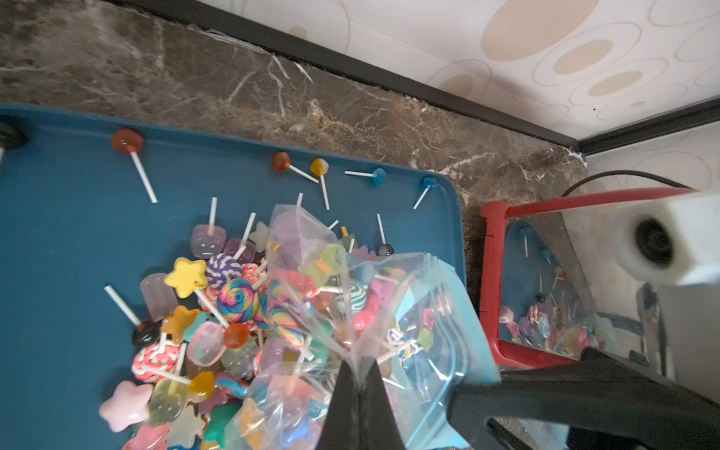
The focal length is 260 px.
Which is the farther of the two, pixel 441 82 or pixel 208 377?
pixel 441 82

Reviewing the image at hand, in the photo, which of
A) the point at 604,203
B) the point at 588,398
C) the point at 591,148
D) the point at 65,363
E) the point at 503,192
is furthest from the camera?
the point at 591,148

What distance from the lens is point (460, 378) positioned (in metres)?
0.114

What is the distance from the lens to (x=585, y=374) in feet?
0.369

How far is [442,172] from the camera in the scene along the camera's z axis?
31.6cm

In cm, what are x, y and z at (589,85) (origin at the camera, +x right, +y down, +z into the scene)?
(33.9, -19.3, 38.3)

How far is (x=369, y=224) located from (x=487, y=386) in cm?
16.0

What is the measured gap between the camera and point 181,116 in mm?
183

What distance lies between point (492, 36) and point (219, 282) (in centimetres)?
35.1

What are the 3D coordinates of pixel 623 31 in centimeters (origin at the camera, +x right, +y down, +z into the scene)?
(29.4, -20.2, 29.1)

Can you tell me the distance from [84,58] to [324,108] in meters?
0.163

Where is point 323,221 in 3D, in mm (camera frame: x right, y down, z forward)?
(-32, -3, 224)

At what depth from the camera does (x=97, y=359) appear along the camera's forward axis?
0.146 metres

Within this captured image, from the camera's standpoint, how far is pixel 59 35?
15.5cm

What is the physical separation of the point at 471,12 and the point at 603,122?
0.430 metres

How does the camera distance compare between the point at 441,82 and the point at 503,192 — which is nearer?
the point at 441,82

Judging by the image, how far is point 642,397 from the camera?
0.094 m

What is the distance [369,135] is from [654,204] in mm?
209

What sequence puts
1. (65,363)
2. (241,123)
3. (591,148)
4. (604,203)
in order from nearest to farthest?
(65,363) < (241,123) < (604,203) < (591,148)

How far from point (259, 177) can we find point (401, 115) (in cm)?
17.3

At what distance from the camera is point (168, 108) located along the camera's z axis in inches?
7.07

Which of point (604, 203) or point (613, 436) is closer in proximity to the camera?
point (613, 436)

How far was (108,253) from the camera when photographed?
15.3 cm
